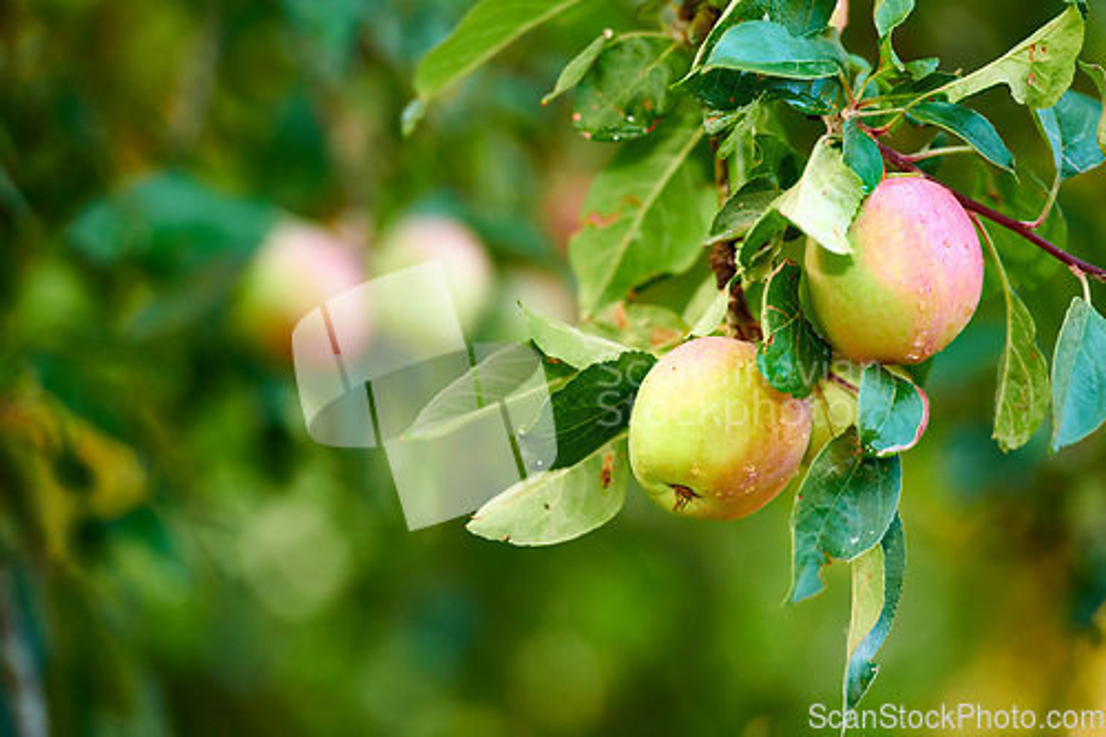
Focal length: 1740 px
**How wide is the apple at x=899, y=275, for grasping purposes? Tell me briefly.**
In reality, the apple at x=899, y=275 is 6.1 centimetres wide.

**Any idea how wide the blurred apple in background at x=297, y=286 is? Answer in a sentence.**
The width across the blurred apple in background at x=297, y=286 works out to 8.3 centimetres.

**which one closer to camera, the sunlit leaf at x=642, y=218 or the apple at x=899, y=275? Answer in a sentence.**
Of the sunlit leaf at x=642, y=218 and the apple at x=899, y=275, the one in front from the camera's view is the apple.

**Estimate the camera's range to the blurred apple in background at x=297, y=286. Answer in a sentence.**
From the lens, the blurred apple in background at x=297, y=286 is about 107.0 centimetres away.

**What is the maximum extent of the sunlit leaf at x=642, y=218? Answer in a sentence.**
The estimated length of the sunlit leaf at x=642, y=218 is 8.8 centimetres.

**Does the sunlit leaf at x=642, y=218 measure wider than 2.3 centimetres across?**
Yes

